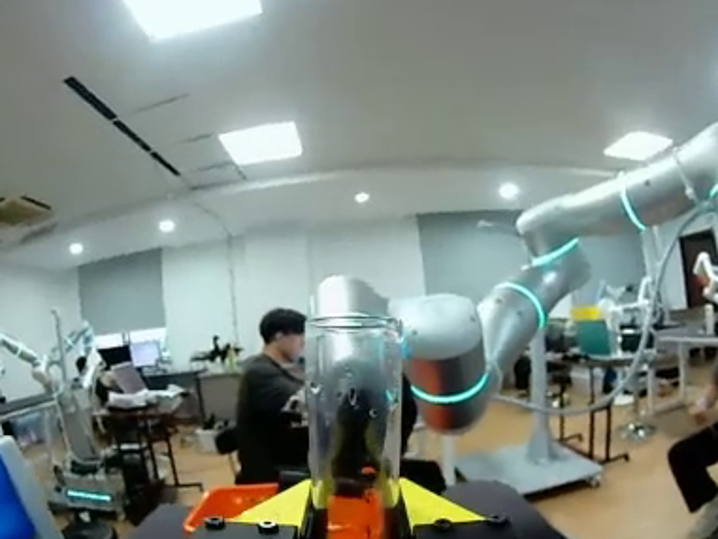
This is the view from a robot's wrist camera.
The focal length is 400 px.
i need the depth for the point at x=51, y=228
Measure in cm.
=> That's 355.1 cm.
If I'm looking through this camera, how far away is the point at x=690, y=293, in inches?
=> 186.8 in, roughly.
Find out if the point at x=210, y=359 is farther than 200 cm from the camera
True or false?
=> true
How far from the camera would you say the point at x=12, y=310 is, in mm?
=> About 3782 mm from the camera.
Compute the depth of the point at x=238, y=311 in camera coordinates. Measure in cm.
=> Maybe 515.7 cm.
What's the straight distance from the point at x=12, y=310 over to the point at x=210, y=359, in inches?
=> Around 116.7 in, point to point.
